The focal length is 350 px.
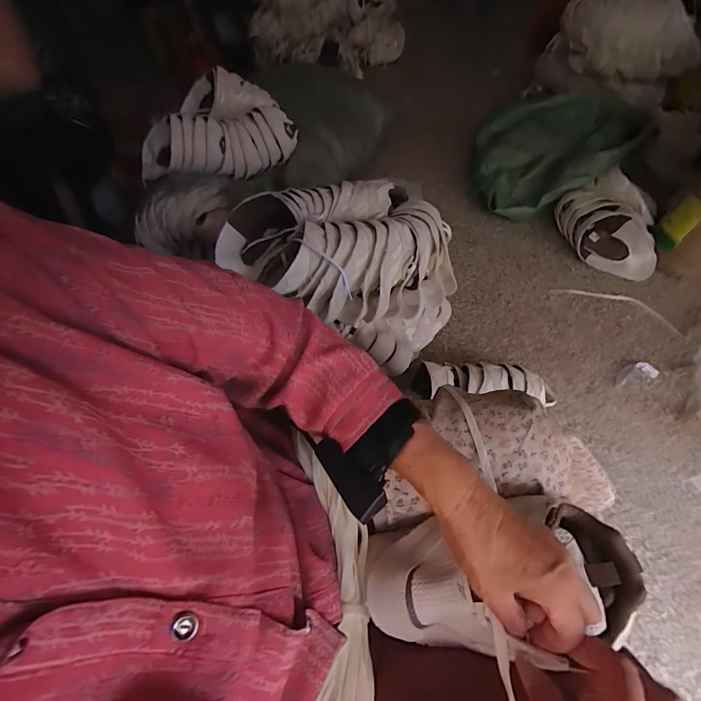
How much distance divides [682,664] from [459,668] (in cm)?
60.5

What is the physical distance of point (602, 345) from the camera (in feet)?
2.977

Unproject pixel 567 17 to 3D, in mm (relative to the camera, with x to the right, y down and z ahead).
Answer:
(692, -1064, 1133)

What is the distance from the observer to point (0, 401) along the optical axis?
0.507 ft

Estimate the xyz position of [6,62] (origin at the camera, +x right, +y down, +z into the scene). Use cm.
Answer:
(-78.7, -66.0, 81.1)

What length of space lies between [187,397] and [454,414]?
0.261m

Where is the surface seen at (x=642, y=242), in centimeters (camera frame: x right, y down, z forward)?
(82.9, -30.5, 100.6)

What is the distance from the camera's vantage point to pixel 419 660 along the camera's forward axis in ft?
0.986

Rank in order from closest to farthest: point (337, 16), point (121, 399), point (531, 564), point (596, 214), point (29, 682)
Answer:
point (29, 682), point (121, 399), point (531, 564), point (596, 214), point (337, 16)

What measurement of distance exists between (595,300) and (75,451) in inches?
45.07

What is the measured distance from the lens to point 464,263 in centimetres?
105.9

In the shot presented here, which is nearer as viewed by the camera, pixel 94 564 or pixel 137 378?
pixel 94 564

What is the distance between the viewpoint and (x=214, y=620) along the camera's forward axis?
18.4cm

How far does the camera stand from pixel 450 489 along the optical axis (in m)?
0.256

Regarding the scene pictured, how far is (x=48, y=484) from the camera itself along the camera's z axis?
16.3 centimetres

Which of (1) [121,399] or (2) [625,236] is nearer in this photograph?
(1) [121,399]

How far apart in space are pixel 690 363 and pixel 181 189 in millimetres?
1330

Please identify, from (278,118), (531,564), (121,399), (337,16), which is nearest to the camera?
(121,399)

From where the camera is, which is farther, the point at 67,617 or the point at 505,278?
the point at 505,278

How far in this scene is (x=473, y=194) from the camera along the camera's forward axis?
3.819 feet

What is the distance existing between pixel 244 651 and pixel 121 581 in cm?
7.3

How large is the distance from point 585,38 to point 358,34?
755mm

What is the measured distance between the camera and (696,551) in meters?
0.668
